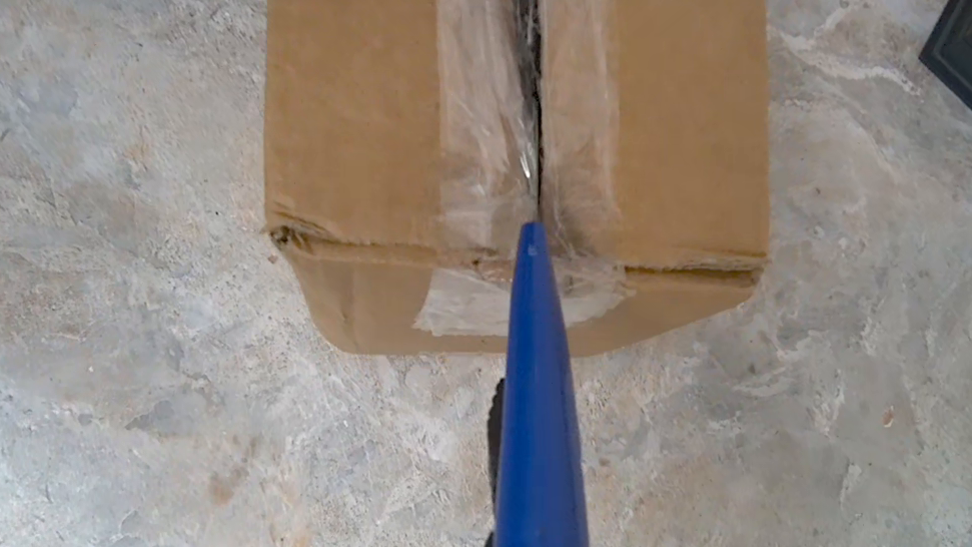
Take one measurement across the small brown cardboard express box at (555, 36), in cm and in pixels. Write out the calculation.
Real span ≈ 12.7 cm
Edges: (268, 36), (765, 36)
Span in pixels = 765 − 268 = 497 px
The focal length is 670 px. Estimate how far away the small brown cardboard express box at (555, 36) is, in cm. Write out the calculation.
Distance from the camera = focal length × real span ÷ span in pixels = 670 × 12.7 ÷ 497 = 17.1 cm
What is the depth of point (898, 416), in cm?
37.5
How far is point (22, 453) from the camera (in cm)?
26.7
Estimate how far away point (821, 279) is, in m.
0.369
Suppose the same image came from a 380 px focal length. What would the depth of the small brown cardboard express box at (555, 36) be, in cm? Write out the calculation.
Distance from the camera = focal length × real span ÷ span in pixels = 380 × 12.7 ÷ 497 = 9.7 cm
